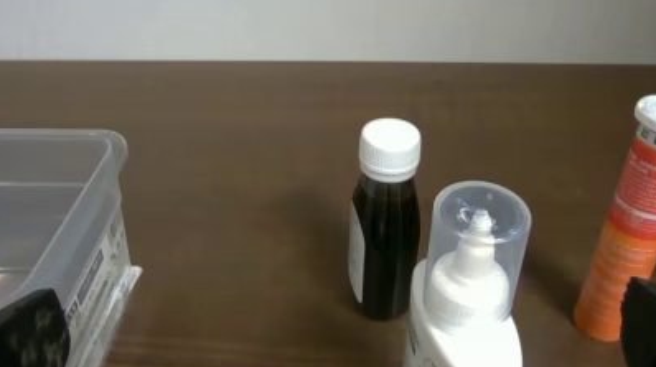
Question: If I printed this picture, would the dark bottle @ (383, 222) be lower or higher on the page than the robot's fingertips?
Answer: Higher

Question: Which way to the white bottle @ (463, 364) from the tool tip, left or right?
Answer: Right

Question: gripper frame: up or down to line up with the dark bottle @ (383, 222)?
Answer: Down

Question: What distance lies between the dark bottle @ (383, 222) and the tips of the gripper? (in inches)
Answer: 7.1 inches

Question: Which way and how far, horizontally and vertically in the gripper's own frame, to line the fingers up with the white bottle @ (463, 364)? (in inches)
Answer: Right 1.8 inches / down 2.7 inches

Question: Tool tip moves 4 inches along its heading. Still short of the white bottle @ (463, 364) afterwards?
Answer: No

